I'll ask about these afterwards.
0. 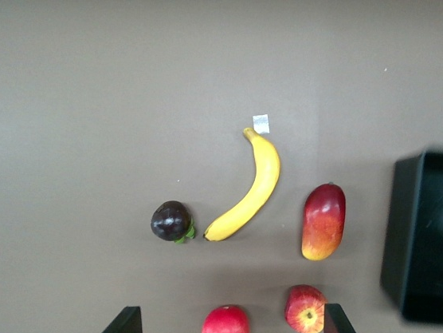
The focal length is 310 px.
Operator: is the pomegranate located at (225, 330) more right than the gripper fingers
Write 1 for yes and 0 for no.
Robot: 0
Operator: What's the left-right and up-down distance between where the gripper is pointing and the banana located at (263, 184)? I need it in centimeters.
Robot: 2.4 centimetres right, 5.1 centimetres up
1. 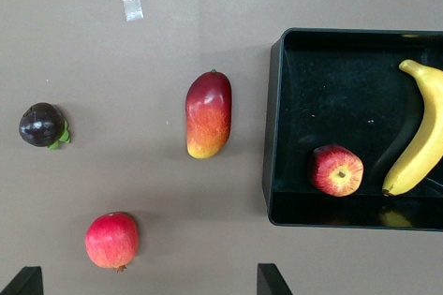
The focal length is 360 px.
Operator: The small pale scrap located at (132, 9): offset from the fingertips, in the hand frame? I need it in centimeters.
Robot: 5.0 centimetres left, 20.8 centimetres up, 36.3 centimetres forward
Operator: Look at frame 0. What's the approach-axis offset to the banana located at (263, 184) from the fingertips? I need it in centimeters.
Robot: 31.4 centimetres
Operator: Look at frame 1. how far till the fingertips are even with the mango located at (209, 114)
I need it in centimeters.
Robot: 31.8 centimetres
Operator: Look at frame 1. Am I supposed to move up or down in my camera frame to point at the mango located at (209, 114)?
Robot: up
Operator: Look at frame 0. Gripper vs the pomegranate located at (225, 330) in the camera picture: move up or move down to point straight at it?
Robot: down
